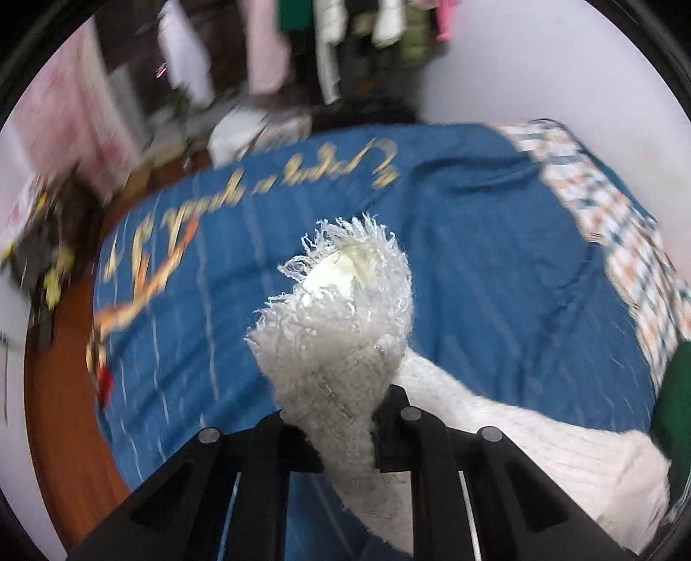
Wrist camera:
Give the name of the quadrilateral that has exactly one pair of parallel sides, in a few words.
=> A trapezoid (trapezium)
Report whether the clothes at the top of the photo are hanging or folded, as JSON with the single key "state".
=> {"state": "hanging"}
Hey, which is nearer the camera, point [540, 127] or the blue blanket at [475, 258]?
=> The blue blanket at [475, 258].
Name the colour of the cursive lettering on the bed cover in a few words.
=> Gold
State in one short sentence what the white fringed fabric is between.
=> The white fringed fabric is between the black gripper fingers.
